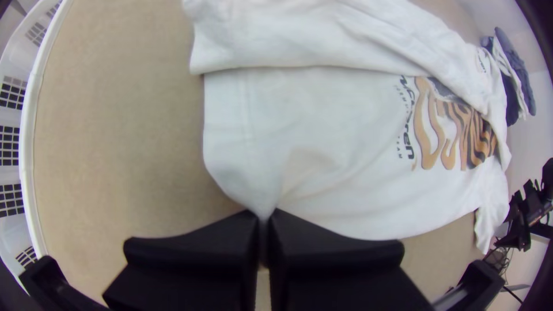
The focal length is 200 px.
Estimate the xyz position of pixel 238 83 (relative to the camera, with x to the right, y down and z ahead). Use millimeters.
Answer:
(-16, -50, 124)

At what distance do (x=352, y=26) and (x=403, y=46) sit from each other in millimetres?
64

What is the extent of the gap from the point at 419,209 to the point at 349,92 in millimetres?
147

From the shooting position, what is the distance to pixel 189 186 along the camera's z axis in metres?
0.125

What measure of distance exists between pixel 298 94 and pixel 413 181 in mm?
145

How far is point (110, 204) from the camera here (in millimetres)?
115

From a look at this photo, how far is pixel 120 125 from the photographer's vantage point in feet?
0.383

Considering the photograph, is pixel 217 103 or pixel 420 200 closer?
pixel 217 103

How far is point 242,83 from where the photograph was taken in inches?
4.89

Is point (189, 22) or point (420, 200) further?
point (420, 200)

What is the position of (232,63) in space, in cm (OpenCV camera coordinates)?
(-2.0, -6.4, 12.1)

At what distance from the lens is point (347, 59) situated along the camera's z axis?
0.131m

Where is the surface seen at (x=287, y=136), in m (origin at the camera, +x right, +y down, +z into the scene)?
(0.017, -0.015, 0.130)

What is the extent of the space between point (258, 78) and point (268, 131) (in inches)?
1.44

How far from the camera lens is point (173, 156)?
0.123 meters

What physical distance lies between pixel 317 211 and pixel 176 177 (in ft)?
0.339

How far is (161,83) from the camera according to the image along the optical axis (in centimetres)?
12.1

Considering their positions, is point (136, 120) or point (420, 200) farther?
point (420, 200)

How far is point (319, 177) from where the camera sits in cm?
13.7

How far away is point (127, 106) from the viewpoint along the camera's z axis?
0.117 metres

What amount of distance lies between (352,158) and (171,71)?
5.85 inches
